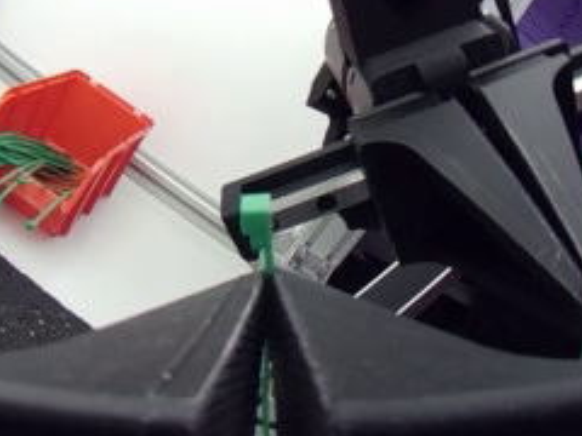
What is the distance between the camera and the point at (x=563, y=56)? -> 14.4 cm.
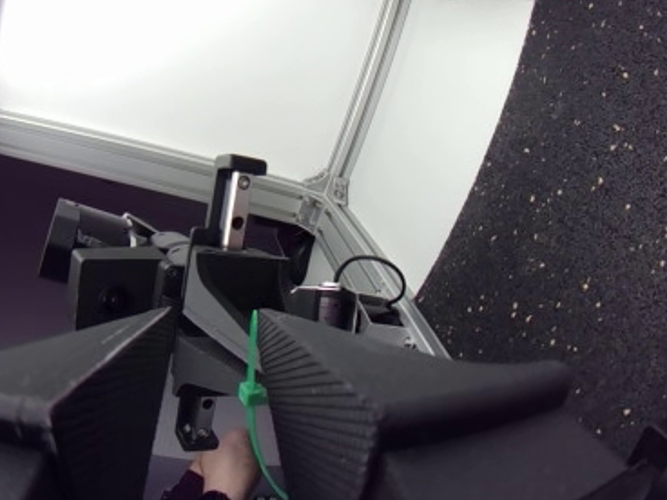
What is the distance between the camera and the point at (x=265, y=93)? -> 72.3 cm.
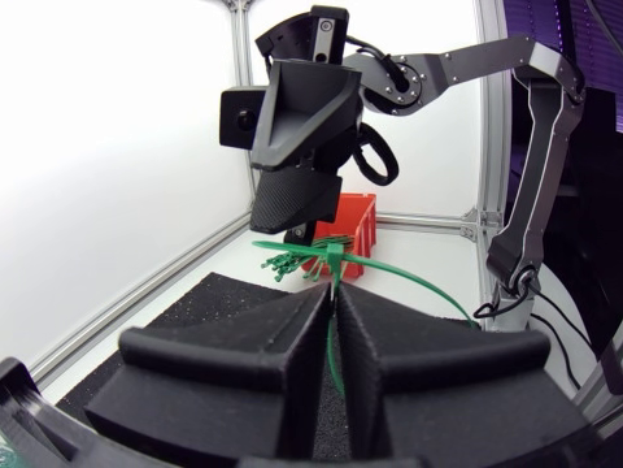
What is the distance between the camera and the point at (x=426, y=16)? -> 55.1 cm.
